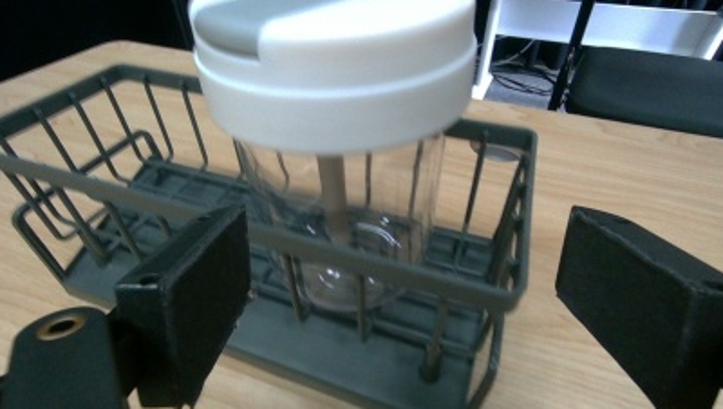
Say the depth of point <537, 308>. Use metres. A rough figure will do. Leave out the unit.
0.22
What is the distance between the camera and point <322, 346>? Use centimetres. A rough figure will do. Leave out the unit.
19
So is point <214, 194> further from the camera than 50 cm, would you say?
No.
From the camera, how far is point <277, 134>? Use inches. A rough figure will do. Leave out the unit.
4
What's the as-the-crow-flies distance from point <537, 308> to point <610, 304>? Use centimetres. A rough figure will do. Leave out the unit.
16
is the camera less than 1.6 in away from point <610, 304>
No.
